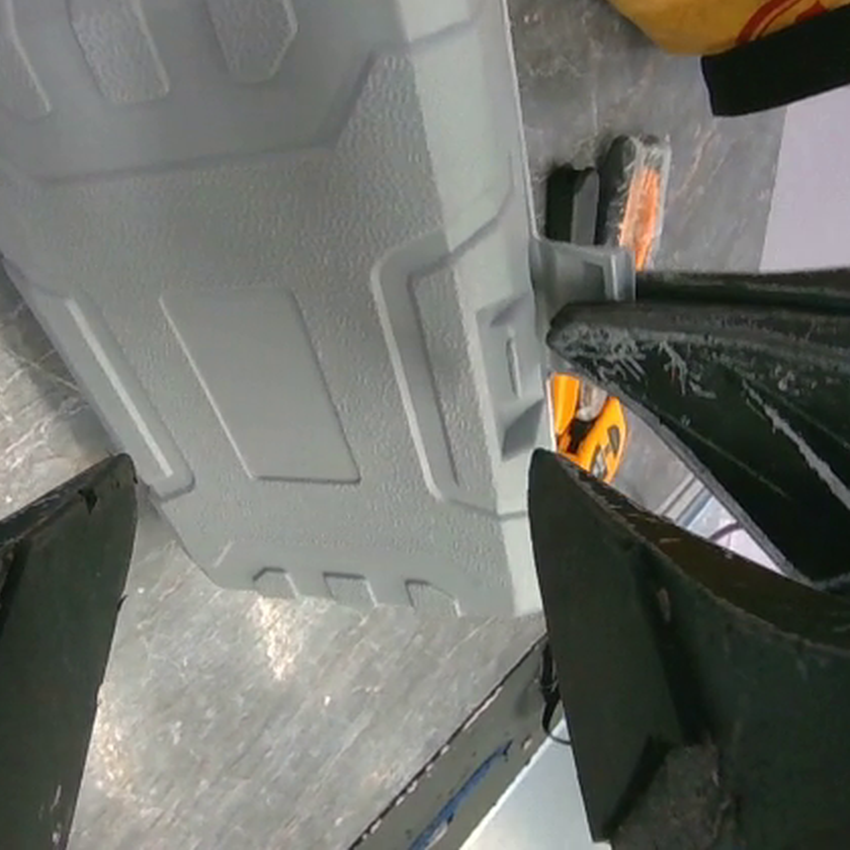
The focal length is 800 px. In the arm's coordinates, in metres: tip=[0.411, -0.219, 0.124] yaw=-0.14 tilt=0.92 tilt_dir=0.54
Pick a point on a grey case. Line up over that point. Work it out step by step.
Grey case: at (221, 112)
Where the gripper would land: (126, 379)
Error right in the picture ~ -0.006 m, ignoring height (the point only appears right of the landing spot because of the viewpoint)
Error up in the picture ~ 0.064 m
Picture right, in the arm's axes = (cos(yaw), sin(yaw)) = (cos(-0.14), sin(-0.14)) = (0.990, -0.140)
Picture up, in the arm's axes = (-sin(yaw), cos(yaw)) = (0.140, 0.990)
Move = error right * picture right + error up * picture up = -0.006 * (0.990, -0.140) + 0.064 * (0.140, 0.990) = (0.003, 0.064) m
Target = tip + move = (0.411, -0.219) + (0.003, 0.064) = (0.414, -0.155) m
Distance to move = sqrt(0.003**2 + 0.064**2) = 0.064 m
Already lined up (within 0.02 m)? 0.064 >= 0.02, so no
